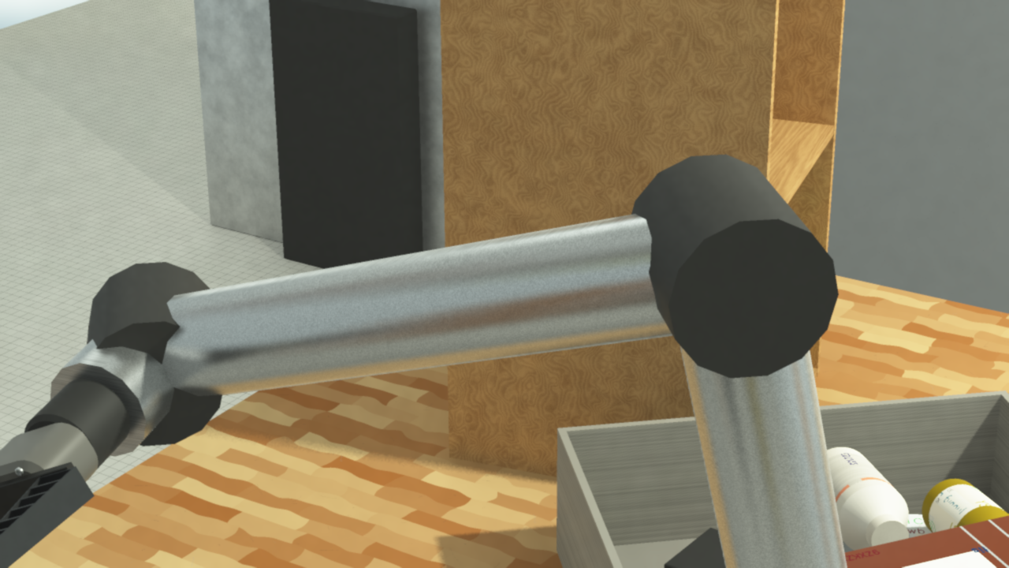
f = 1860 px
how far is the bottle @ (865, 502) from point (198, 392) in real life
Answer in a sentence.
The distance of point (198, 392) from the bottle @ (865, 502) is about 0.56 m.

Tell me the distance from the viewpoint to the bottle @ (865, 502). Answer in a sentence.
Along the camera's viewing axis, the bottle @ (865, 502) is 1.44 m out.

What depth does the camera see point (294, 269) at? Answer in a sentence.
The camera is separated from point (294, 269) by 4.47 m.

How far away from the viewer does point (839, 503) sit? Answer in a sentence.
From the viewpoint of this photo, point (839, 503) is 1.45 m away.

Next: point (594, 216) or point (198, 392), which is closer to the camera? Answer in a sentence.
Between point (594, 216) and point (198, 392), the lens is nearest to point (198, 392).

